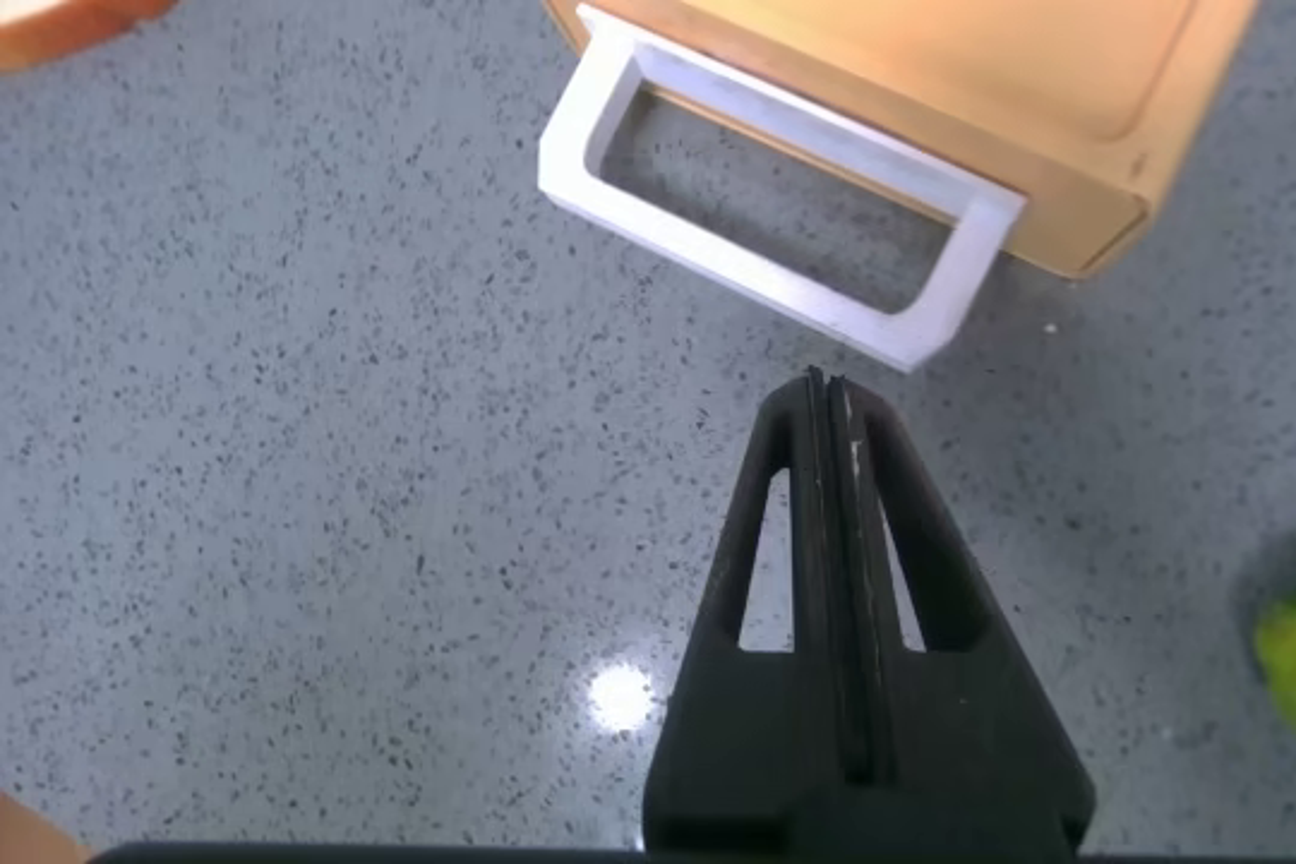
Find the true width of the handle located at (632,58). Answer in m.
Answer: 0.058 meters
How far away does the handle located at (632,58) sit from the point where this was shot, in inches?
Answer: 9.8 inches
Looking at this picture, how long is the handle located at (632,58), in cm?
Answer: 14.5 centimeters
